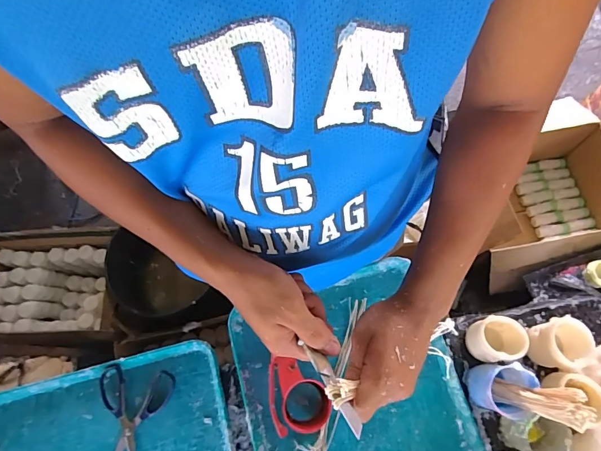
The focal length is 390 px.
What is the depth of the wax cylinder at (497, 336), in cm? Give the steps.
Opposite edges: (464, 339), (529, 339)
Physical size ≈ 10.5 cm
Size in the image = 529 - 464 = 65 px
Distance = focal length × physical size / size in the image = 390 × 10.5 / 65 = 63.0 cm
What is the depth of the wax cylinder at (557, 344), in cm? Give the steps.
Opposite edges: (528, 345), (596, 345)
Physical size ≈ 10.8 cm
Size in the image = 596 - 528 = 68 px
Distance = focal length × physical size / size in the image = 390 × 10.8 / 68 = 61.9 cm
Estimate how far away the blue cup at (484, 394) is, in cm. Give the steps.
Opposite edges: (464, 382), (539, 382)
Physical size ≈ 11.7 cm
Size in the image = 539 - 464 = 75 px
Distance = focal length × physical size / size in the image = 390 × 11.7 / 75 = 60.8 cm
